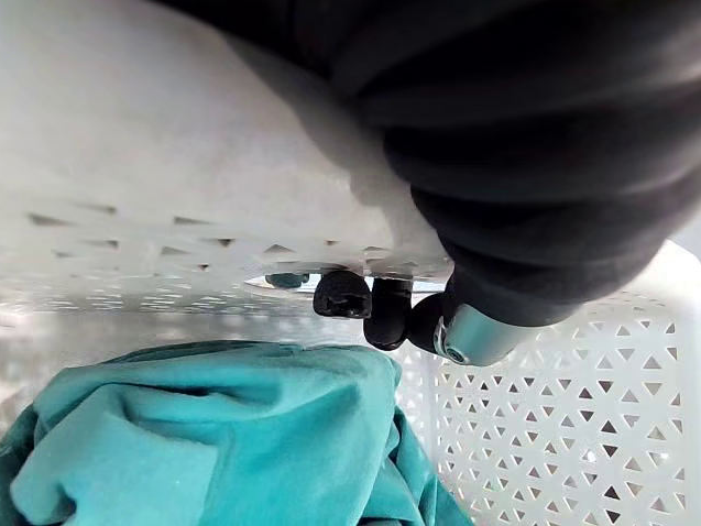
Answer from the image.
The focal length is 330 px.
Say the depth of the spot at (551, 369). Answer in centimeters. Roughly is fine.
18

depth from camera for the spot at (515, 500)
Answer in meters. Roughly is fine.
0.19

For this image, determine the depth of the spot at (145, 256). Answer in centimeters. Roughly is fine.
9

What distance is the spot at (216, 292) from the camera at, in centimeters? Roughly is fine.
13

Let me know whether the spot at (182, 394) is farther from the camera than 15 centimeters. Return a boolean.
False

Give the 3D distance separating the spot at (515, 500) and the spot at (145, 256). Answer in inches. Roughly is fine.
9

